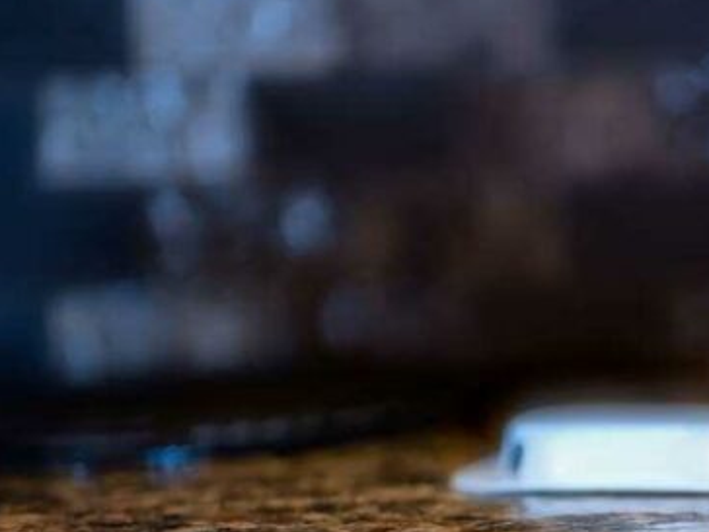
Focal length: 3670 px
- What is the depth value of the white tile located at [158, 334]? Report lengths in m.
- Depth: 0.77 m.
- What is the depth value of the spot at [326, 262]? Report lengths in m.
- Depth: 0.77 m.
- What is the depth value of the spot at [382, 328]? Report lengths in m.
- Depth: 0.77 m.
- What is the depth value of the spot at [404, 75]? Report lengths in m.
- Depth: 0.76 m.
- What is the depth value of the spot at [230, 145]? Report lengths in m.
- Depth: 0.77 m.
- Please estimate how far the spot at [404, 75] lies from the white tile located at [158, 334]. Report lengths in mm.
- My estimate is 76 mm.
